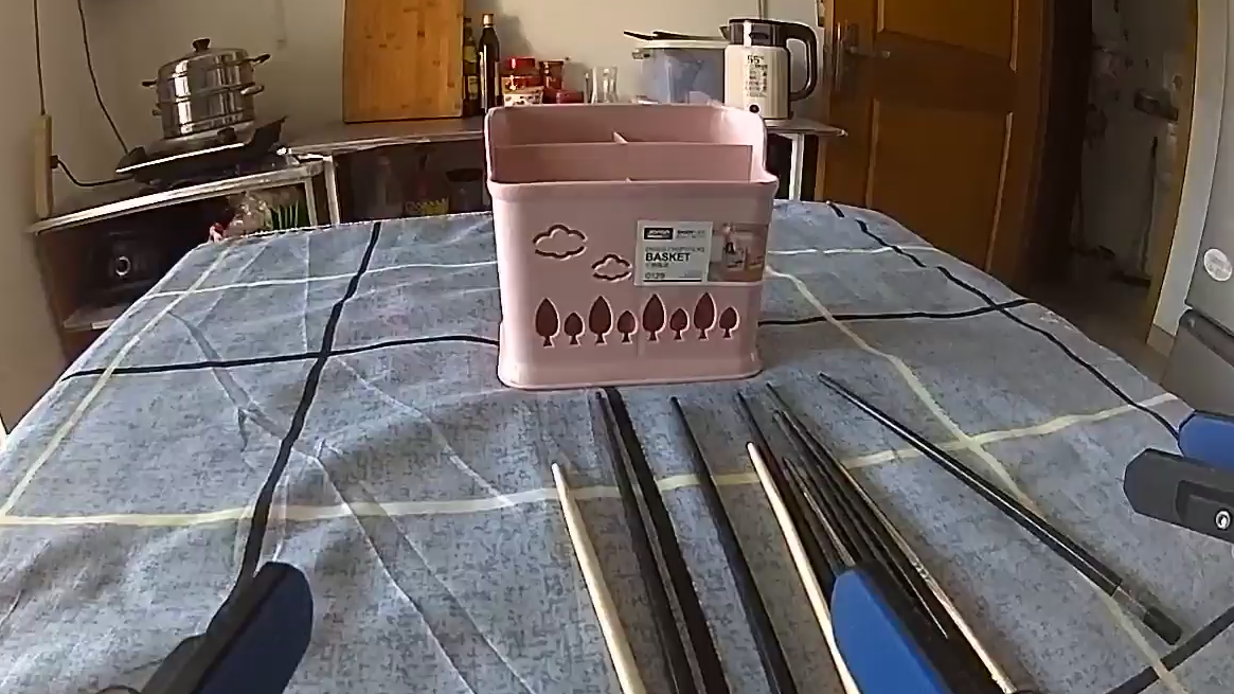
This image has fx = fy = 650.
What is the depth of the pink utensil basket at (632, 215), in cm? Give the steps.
Actual size ≈ 13.7 cm
Edge pixels: (497, 249), (766, 236)
Size in the image = √((766 − 497)² + (249 − 236)²) = 269 px
Distance = focal length × actual size ÷ size in the image = 650 × 13.7 ÷ 269 = 33.1 cm
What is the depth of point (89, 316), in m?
1.21
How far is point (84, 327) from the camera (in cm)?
120.3
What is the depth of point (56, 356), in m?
1.17
